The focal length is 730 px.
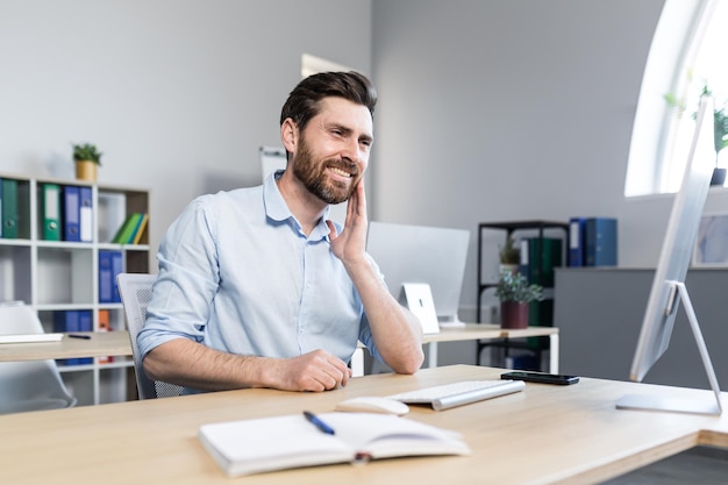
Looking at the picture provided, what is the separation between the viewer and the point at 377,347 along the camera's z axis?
1.75 metres

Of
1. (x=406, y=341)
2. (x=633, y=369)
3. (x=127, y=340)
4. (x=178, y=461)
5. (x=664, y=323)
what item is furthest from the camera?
(x=127, y=340)

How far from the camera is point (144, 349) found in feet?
4.97

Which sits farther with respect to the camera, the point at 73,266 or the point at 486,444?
the point at 73,266

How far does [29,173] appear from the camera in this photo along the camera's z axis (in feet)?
14.1

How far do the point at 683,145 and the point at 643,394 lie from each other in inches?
147

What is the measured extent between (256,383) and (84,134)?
145 inches

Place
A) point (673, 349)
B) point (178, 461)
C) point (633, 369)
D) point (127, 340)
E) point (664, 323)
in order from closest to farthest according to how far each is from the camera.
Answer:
point (178, 461), point (633, 369), point (664, 323), point (127, 340), point (673, 349)

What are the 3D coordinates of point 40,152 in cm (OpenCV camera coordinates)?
(-197, -55, 443)

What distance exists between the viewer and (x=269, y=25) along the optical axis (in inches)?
224

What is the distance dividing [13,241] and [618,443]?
12.2 feet

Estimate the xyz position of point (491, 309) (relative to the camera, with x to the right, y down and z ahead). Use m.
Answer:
(0.94, 0.50, 5.37)

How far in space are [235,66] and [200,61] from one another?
0.98ft

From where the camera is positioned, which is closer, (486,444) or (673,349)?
(486,444)

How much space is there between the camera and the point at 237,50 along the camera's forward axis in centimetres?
548

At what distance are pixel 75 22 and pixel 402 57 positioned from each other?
2727 millimetres

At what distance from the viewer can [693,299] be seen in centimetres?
366

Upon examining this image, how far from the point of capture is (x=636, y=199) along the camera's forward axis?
4.61 m

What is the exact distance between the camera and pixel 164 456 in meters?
0.91

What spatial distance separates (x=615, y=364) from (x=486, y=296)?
1.59 m

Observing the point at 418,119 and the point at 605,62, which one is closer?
the point at 605,62

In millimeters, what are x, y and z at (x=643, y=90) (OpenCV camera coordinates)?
(1785, -972, 4641)

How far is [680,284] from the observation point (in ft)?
4.13
